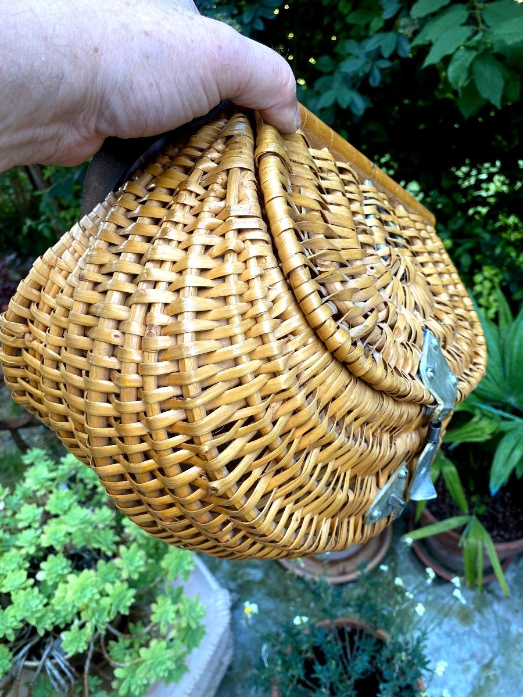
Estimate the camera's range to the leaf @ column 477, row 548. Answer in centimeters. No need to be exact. 84 cm
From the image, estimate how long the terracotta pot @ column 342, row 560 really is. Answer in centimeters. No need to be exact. 17 cm
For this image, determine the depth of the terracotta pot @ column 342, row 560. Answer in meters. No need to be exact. 0.95 m
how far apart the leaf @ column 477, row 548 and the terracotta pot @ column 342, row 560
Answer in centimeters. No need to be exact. 21 cm
